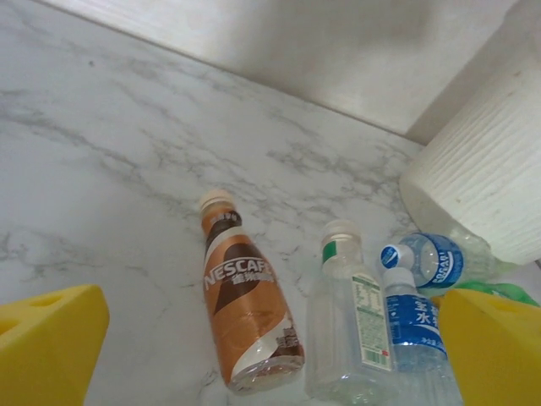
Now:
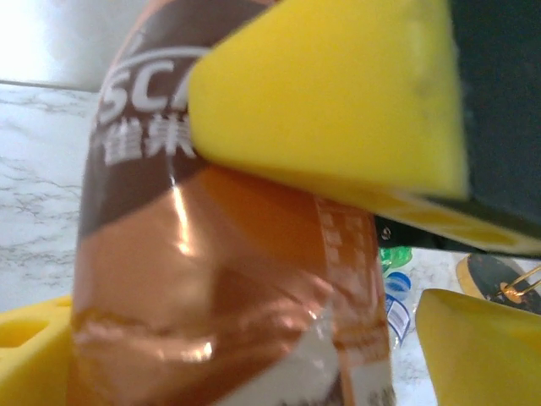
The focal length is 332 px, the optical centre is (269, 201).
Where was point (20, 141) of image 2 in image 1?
[193, 109]
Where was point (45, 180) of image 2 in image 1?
[207, 149]
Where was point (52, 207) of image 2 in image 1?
[211, 175]
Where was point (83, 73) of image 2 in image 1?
[247, 62]
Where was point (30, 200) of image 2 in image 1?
[196, 162]
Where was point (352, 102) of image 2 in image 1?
out of view
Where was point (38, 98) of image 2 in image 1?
[208, 75]
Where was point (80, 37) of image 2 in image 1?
[259, 31]
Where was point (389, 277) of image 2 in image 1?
hidden
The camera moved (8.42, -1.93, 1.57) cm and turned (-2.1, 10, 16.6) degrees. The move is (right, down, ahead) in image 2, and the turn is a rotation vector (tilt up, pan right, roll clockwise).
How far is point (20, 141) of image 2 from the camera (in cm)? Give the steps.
Match in image 1: (193, 109)
Lens distortion: small
Without the rotation = (193, 109) rotated by (2.1, -10, -16.6) degrees = (101, 126)
Shift in x = 101 − 20 = 81 px
Pixels from centre = 101 − 269 = -168 px
Depth = (focal length × move right − pixels from centre × move ahead) ÷ shift = (332 × 8.42 − (-168) × 1.57) ÷ 81 = (2795.44 − (-263.76)) ÷ 81 = 3059.2 ÷ 81 = 37.8 cm
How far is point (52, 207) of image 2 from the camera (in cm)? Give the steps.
Match in image 1: (211, 175)
Lens distortion: small
Without the rotation = (211, 175) rotated by (2.1, -10, -16.6) degrees = (142, 189)
Shift in x = 142 − 52 = 90 px
Pixels from centre = 142 − 269 = -127 px
Depth = (focal length × move right − pixels from centre × move ahead) ÷ shift = (332 × 8.42 − (-127) × 1.57) ÷ 90 = (2795.44 − (-199.39)) ÷ 90 = 2994.83 ÷ 90 = 33.3 cm
